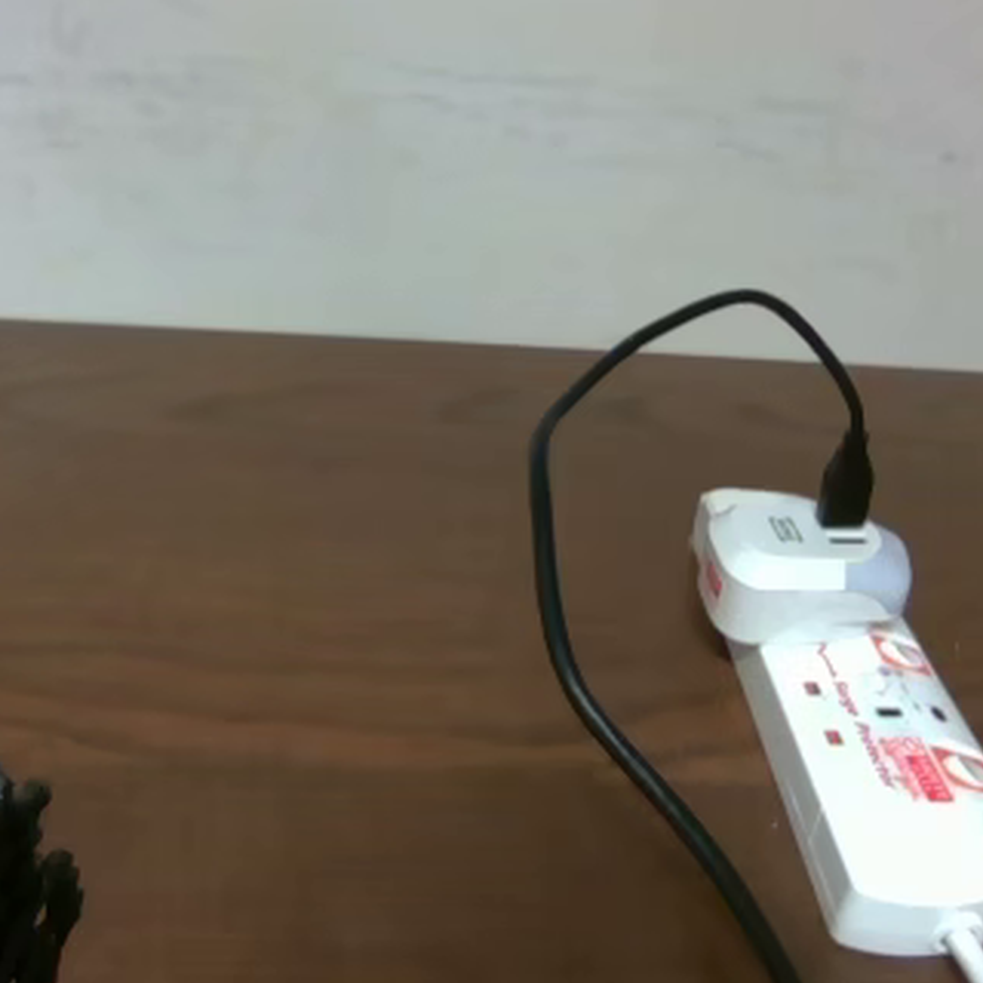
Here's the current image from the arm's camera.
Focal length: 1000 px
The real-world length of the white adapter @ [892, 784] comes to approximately 6.1 inches.
